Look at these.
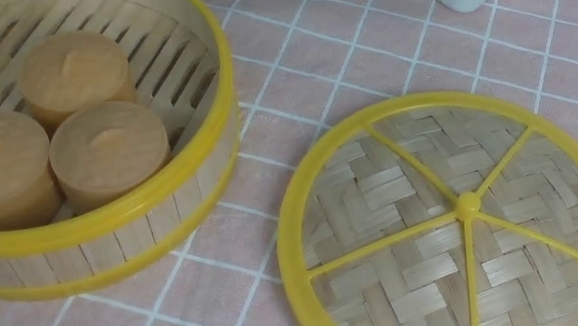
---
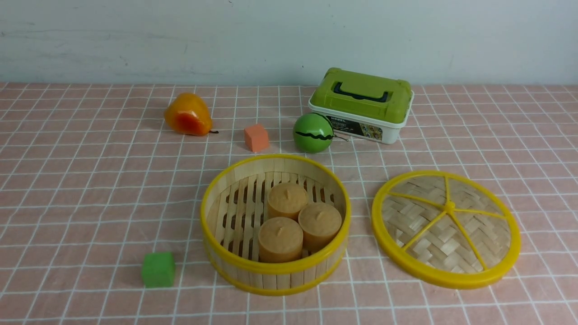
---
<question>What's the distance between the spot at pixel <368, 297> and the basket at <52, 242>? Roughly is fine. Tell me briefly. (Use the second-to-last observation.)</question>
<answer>Roughly 7in in a straight line.</answer>
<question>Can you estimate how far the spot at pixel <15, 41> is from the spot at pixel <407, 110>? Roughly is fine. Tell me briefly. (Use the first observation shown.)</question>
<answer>Roughly 11in.</answer>
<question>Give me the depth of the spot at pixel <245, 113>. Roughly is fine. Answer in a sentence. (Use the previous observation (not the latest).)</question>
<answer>It's roughly 22in from the lens.</answer>
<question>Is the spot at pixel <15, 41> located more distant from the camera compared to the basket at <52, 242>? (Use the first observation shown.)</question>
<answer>yes</answer>
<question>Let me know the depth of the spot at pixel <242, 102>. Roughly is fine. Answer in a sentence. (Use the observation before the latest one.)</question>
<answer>I'd say 22in.</answer>
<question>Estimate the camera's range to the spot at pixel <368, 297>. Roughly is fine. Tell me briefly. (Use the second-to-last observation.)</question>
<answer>Somewhere near 17in.</answer>
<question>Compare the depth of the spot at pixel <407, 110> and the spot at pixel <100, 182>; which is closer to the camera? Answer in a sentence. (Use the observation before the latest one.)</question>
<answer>The spot at pixel <100, 182> is closer.</answer>
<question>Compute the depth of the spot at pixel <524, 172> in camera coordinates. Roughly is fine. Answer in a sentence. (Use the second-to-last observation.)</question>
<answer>The spot at pixel <524, 172> sits about 19in away.</answer>
